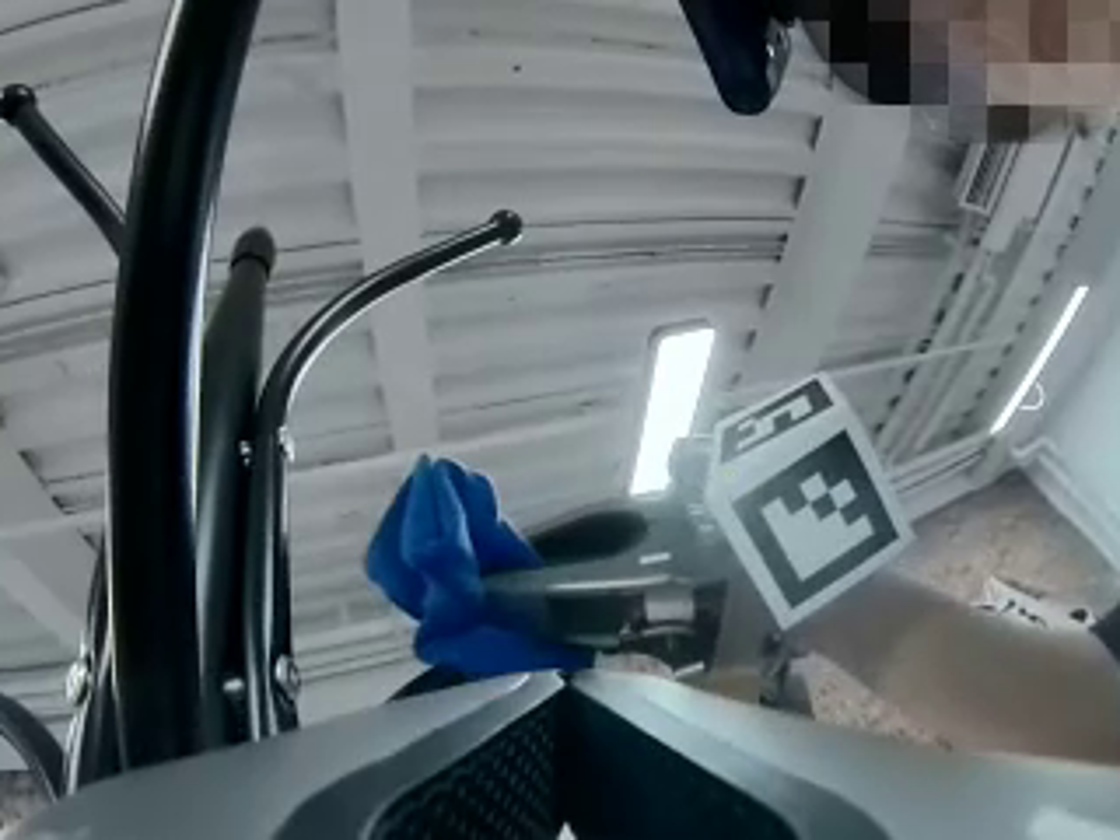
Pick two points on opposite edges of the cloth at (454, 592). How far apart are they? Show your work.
Actual size ~ 6.8 cm
Endpoints: (409, 619), (533, 546)
Size in the image = sqrt((533 - 409)**2 + (619 - 546)**2) = 144 px
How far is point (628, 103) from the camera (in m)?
1.55
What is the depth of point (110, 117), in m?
1.03
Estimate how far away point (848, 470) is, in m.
0.18
